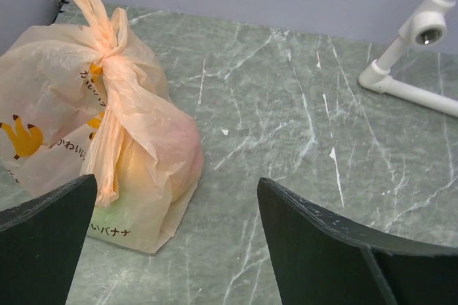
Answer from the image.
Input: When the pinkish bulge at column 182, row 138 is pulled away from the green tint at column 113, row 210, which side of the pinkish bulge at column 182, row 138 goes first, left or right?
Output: right
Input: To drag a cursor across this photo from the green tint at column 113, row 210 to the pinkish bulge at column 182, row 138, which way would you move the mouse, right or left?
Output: right
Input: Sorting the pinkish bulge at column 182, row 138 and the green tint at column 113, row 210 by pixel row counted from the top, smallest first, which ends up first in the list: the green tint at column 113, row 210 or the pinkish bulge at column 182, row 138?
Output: the pinkish bulge
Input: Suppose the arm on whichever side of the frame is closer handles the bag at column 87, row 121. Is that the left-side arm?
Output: yes
